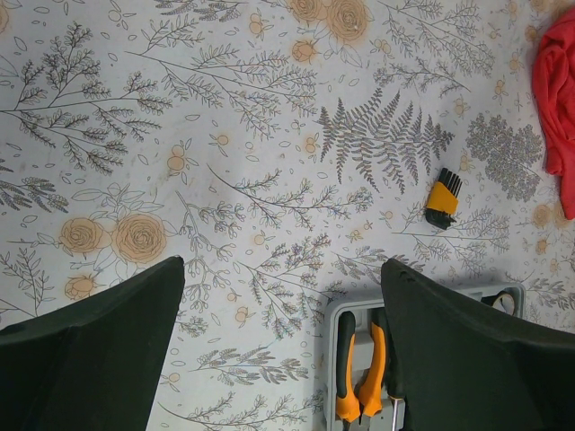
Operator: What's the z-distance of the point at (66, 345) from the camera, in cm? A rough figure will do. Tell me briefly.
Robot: The point at (66, 345) sits 7 centimeters from the camera.
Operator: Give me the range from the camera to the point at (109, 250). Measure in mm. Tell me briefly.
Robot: The point at (109, 250) appears at a camera distance of 265 millimeters.
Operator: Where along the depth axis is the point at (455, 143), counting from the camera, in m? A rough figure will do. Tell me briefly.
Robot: The distance from the camera to the point at (455, 143) is 0.37 meters.
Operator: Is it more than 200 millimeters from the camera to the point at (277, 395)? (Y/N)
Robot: Y
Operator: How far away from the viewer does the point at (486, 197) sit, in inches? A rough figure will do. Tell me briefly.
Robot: Looking through the camera, the point at (486, 197) is about 15 inches away.
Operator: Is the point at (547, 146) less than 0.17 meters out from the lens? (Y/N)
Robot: N
